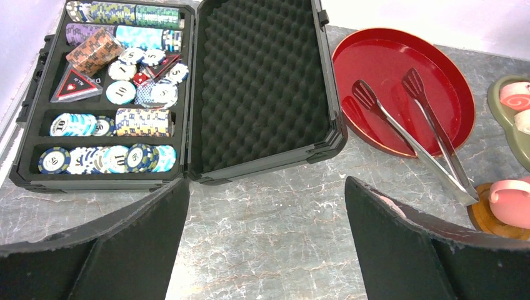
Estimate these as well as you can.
**Question:** Left/right offset of the pink cup located at (509, 190) with respect to the end effector?
A: 14.4 inches to the left B: 14.4 inches to the right
**Answer:** B

**Question:** how far is the black case located at (256, 115) off the gripper centerline, left or right?
**Answer:** 0.5 inches to the left

**Question:** Measured only along the gripper's pointing direction, how far away from the fingertips is the black case located at (256, 115)?
A: 7.4 inches B: 28.7 inches C: 14.6 inches D: 56.3 inches
**Answer:** A

**Question:** Looking at this photo, what's the depth of the pink cup located at (509, 190)?
A: 16.0 inches B: 8.2 inches C: 31.1 inches D: 4.2 inches
**Answer:** A

